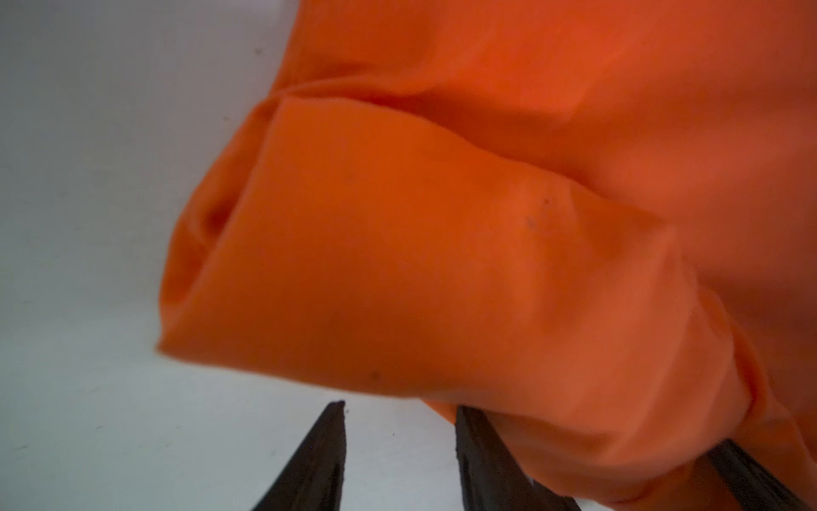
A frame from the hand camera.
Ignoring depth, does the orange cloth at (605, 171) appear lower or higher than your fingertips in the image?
In the image, the orange cloth at (605, 171) appears higher than the fingertips.
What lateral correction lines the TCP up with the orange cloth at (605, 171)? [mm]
About 63mm right.
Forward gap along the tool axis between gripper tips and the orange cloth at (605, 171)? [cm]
The orange cloth at (605, 171): 3cm.
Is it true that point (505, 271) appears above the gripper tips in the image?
Yes.
